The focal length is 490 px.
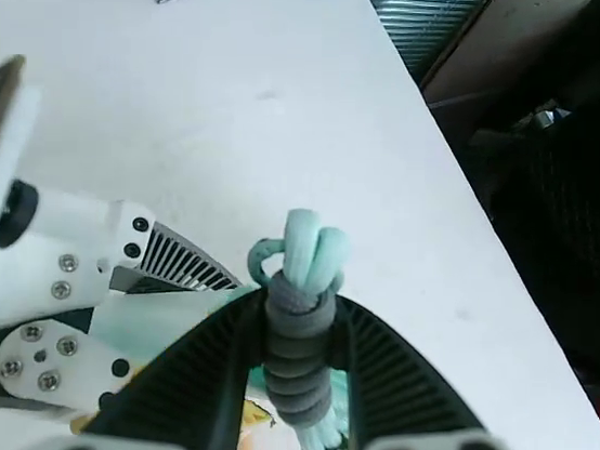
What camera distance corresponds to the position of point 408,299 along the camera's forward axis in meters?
0.420

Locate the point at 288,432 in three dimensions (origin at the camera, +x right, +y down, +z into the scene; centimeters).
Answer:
(-0.8, 14.4, 34.0)

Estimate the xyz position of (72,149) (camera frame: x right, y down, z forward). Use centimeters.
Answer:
(-16.2, -5.3, 35.4)

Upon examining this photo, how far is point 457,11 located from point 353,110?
2.199 ft

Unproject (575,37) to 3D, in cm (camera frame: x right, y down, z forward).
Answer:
(69.0, -47.1, 120.7)

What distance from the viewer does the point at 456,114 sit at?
4.222 feet

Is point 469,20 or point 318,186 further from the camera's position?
point 469,20

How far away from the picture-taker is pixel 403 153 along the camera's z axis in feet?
1.593

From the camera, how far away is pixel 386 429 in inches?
3.30

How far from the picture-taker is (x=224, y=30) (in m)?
0.452

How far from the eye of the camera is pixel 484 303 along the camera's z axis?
45.1cm

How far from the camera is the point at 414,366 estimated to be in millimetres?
103

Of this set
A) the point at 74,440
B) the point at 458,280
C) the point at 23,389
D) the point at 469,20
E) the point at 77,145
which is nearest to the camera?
the point at 74,440

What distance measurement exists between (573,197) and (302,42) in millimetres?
452

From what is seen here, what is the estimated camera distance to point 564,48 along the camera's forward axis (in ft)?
4.047

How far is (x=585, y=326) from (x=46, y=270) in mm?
771

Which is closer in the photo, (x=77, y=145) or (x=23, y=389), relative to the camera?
(x=23, y=389)

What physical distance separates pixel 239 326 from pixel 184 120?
0.313 metres

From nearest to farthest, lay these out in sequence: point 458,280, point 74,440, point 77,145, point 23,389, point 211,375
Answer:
1. point 74,440
2. point 211,375
3. point 23,389
4. point 77,145
5. point 458,280

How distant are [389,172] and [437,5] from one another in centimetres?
66.2

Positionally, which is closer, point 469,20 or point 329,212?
point 329,212

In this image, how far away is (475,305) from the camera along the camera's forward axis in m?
0.447

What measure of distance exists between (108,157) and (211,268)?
0.207 metres
